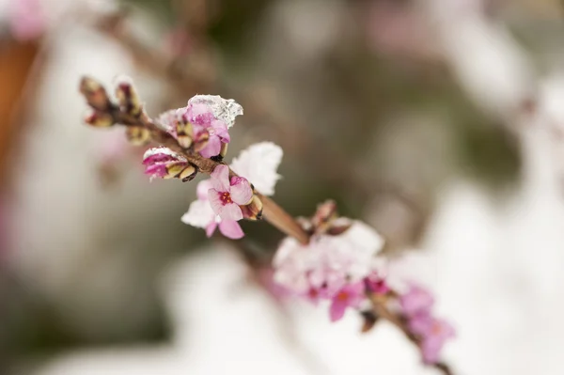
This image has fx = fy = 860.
The camera is separated from the cluster of flower buds seen at (116, 109) by 168 mm.
Along the camera's viewing axis, the brown branch seen at (209, 167) is 174 mm out.
Pixel (264, 175) is at a depth of 194 mm.
In this photo, of pixel (226, 176) and pixel (377, 300), the more distant one is pixel (377, 300).
The distance from the camera to the flower bud seen at (167, 164) is 170 mm.
Seen from the camera, pixel (227, 177) lies at a depth of 173 mm.
The real-world distance between the cluster of flower buds seen at (116, 109) and the brown branch seen at (209, 167) is approximately 22 mm.
